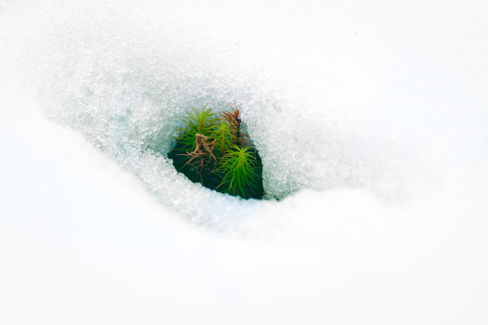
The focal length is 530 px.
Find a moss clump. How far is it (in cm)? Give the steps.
Location: (217, 153)
Edges: (179, 117), (262, 195)
Size in the image = √((262 - 179)² + (195 - 117)²) = 114 px
Actual size ≈ 6.0 cm
Depth = focal length · actual size / size in the image = 530 · 6.0 / 114 = 27.9 cm
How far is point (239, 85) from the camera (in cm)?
26.4
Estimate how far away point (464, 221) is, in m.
0.226
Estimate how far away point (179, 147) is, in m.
0.292
